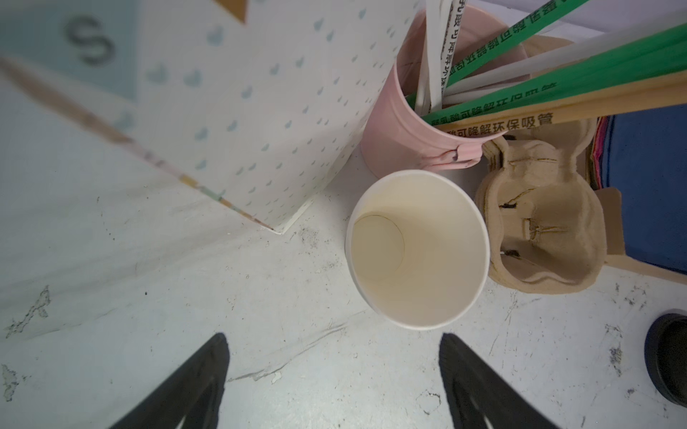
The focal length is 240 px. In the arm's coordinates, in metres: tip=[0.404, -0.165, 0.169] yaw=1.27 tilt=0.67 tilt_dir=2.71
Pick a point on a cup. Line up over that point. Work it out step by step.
Cup: at (394, 230)
Going straight down, the gripper lands at: (319, 298)
Error right in the image ≈ 0.079 m
Error up in the image ≈ 0.063 m
Image right, in the arm's axes = (cos(yaw), sin(yaw)) = (cos(1.27), sin(1.27)) = (0.296, 0.955)
Image up, in the arm's axes = (-sin(yaw), cos(yaw)) = (-0.955, 0.296)
Move = error right × image right + error up × image up = 0.079 × (0.296, 0.955) + 0.063 × (-0.955, 0.296) = (-0.037, 0.094) m
Target = tip + move = (0.404, -0.165) + (-0.037, 0.094) = (0.367, -0.071) m
Length of the move = √((-0.037)² + 0.094²) = 0.101 m
Lined up before moving (within 0.02 m)? 0.101 ≥ 0.02, so no
